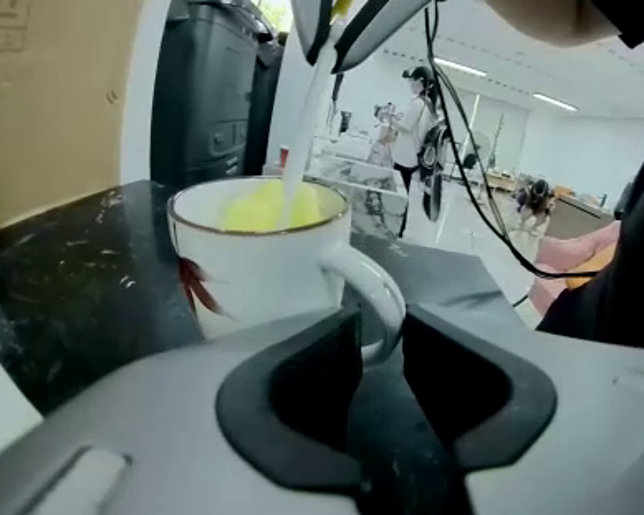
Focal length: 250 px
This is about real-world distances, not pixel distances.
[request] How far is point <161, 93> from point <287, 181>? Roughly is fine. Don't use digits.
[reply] Seventy-nine centimetres.
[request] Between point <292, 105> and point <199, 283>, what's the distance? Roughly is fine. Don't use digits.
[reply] One hundred twenty-three centimetres.
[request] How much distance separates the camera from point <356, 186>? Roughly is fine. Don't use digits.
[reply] Seventy centimetres.
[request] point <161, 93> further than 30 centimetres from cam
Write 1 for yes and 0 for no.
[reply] 1
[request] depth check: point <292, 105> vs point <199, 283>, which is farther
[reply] Point <292, 105>.
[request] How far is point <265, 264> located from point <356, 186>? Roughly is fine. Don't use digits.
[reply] Sixty-five centimetres.
